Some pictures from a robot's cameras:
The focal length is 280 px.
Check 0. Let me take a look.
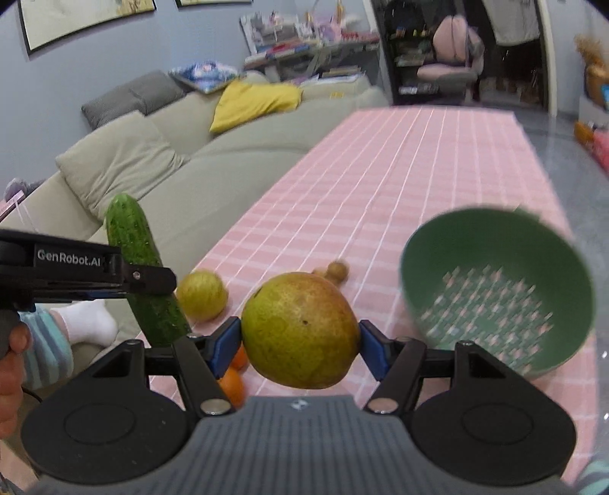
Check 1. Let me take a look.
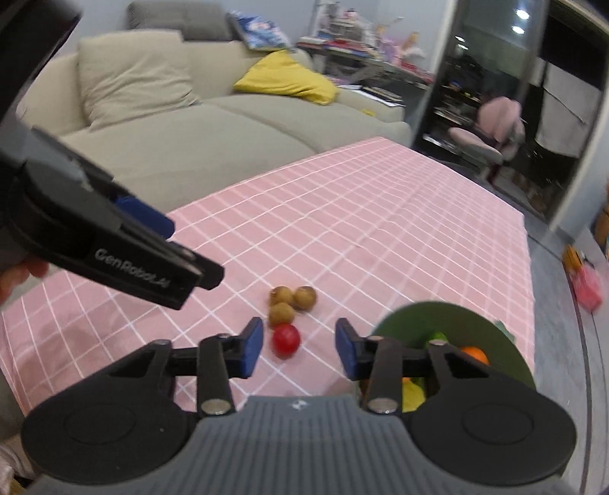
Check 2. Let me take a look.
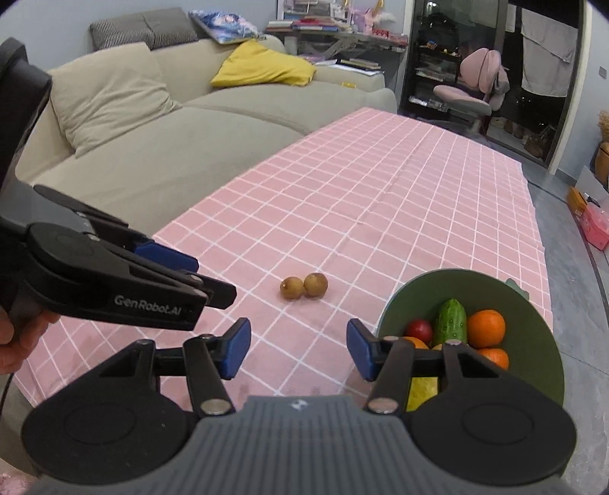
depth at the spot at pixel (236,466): 3.8 centimeters.
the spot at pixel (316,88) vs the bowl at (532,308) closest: The bowl at (532,308).
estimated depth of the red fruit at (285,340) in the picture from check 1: 25.9 centimeters.
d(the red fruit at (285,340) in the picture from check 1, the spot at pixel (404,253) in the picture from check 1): 26.5 centimeters.
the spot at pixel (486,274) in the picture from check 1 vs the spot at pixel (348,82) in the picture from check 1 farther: The spot at pixel (348,82) in the picture from check 1.
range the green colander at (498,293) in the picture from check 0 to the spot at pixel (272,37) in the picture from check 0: 227.6 centimeters.
